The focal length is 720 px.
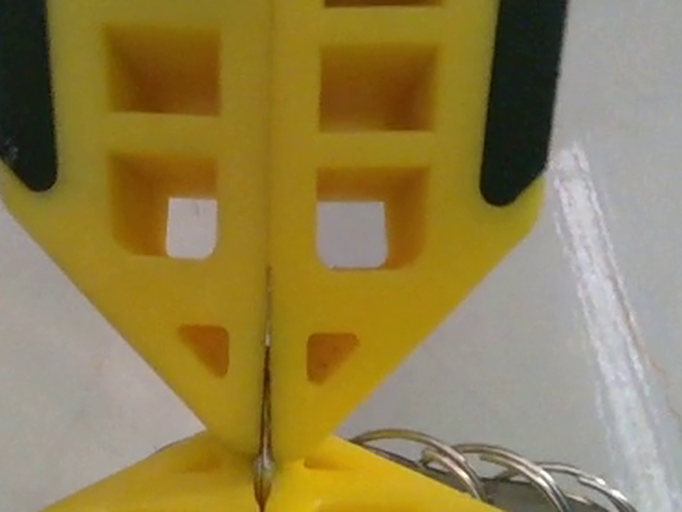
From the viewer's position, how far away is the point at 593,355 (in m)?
0.24

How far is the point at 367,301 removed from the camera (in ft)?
0.23

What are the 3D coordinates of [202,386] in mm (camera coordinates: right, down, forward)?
(-14, 13, 72)

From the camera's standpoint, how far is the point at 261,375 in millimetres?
72

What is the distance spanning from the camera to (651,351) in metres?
0.24

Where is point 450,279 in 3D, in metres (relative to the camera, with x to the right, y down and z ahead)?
(0.010, 0.002, 0.069)

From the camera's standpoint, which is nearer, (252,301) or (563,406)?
(252,301)

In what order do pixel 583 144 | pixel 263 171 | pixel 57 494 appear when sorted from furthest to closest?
pixel 583 144 → pixel 57 494 → pixel 263 171

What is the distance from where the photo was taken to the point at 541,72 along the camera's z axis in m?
0.06

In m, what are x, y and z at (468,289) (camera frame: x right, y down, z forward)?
(0.012, 0.003, 0.070)

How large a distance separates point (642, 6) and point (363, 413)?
0.19 meters

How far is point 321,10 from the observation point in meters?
0.06

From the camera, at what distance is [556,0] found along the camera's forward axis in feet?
0.20

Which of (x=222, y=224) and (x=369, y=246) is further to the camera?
(x=369, y=246)

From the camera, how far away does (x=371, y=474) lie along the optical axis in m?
0.08

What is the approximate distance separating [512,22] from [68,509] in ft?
0.20

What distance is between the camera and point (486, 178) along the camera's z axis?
2.60 inches

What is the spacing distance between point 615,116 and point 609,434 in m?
0.11

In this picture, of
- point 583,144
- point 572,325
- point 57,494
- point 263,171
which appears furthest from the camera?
point 583,144

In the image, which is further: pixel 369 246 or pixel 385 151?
pixel 369 246

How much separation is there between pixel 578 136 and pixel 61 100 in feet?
0.77

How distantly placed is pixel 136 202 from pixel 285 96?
0.02 metres

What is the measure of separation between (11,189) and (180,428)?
0.18 metres
